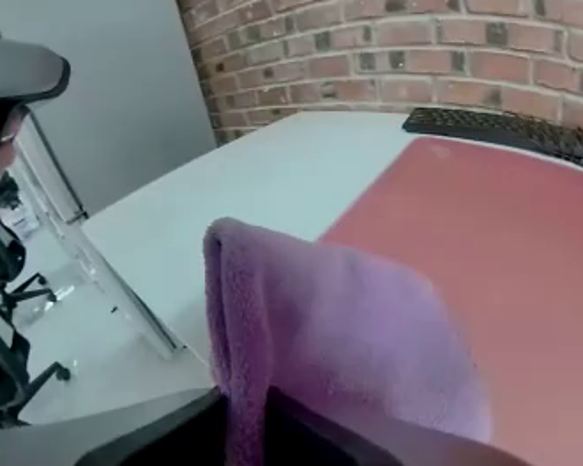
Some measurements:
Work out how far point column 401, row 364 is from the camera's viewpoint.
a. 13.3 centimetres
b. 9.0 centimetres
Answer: a. 13.3 centimetres
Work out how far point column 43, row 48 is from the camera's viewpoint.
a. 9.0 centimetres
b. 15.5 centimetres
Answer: a. 9.0 centimetres
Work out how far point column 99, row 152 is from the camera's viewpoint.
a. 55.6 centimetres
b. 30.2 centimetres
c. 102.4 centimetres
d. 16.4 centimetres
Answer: a. 55.6 centimetres
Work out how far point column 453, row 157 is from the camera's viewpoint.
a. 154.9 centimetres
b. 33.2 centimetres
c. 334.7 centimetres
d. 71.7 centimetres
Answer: b. 33.2 centimetres
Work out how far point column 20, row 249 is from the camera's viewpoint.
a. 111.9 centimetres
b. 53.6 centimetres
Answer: a. 111.9 centimetres
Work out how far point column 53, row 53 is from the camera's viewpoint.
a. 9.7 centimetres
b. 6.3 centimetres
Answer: a. 9.7 centimetres
